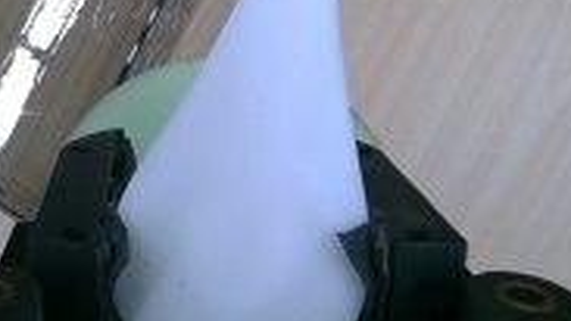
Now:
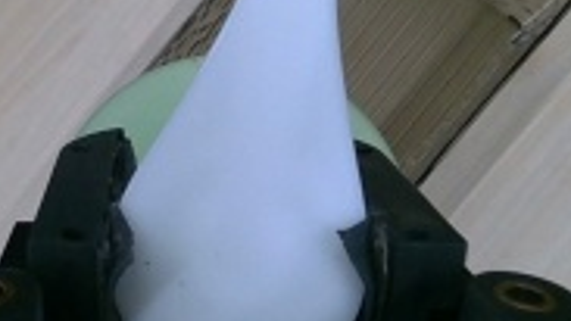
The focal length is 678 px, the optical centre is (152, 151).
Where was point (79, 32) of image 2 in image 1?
out of view
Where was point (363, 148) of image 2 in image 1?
on the gripper
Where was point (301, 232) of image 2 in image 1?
moved
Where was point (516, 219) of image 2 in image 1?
hidden
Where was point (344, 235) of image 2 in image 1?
on the gripper
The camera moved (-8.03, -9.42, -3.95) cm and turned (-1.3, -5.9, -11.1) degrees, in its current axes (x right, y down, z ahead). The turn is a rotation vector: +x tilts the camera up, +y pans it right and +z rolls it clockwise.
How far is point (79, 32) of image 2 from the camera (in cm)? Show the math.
In image 1: out of view, so can't triangulate
Depth ≈ 47.0 cm
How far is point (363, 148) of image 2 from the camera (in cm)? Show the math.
In image 1: it moves with the camera, so can't triangulate
Depth ≈ 11.4 cm
